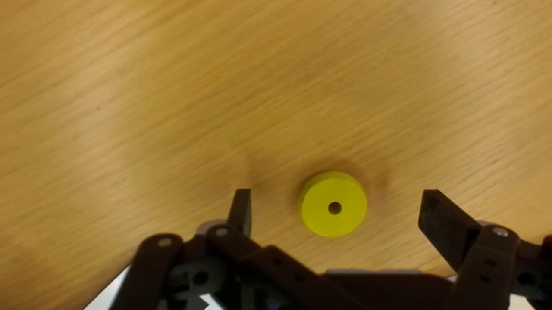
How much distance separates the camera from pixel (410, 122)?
6.4 inches

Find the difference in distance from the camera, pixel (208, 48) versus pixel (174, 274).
1.9 inches

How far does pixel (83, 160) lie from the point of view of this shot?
6.3 inches

